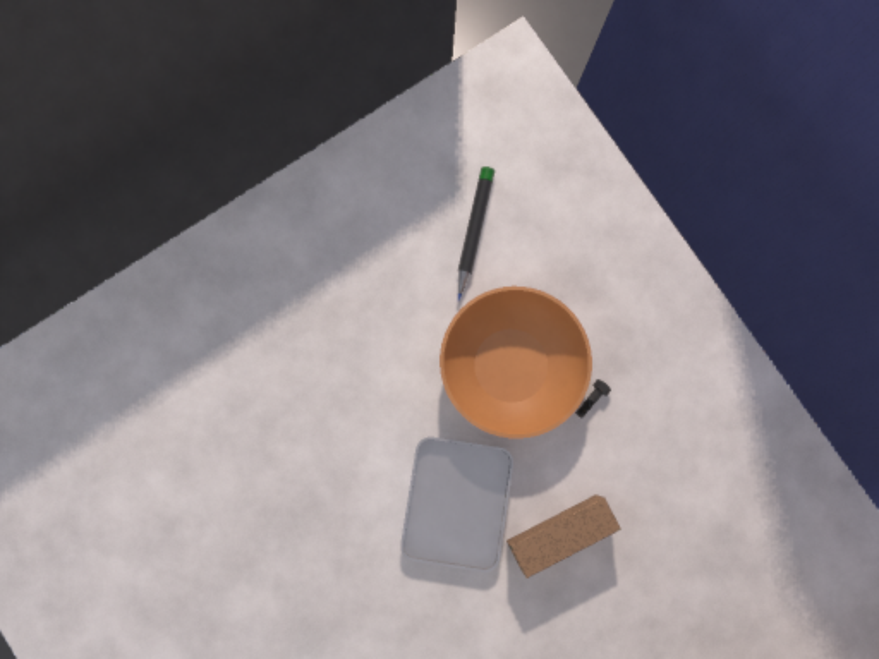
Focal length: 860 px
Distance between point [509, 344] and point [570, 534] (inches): 7.7 inches
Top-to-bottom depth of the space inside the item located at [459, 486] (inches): 0.5 inches
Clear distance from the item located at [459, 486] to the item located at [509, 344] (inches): 0.8 inches
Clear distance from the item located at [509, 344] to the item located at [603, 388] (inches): 0.7 inches
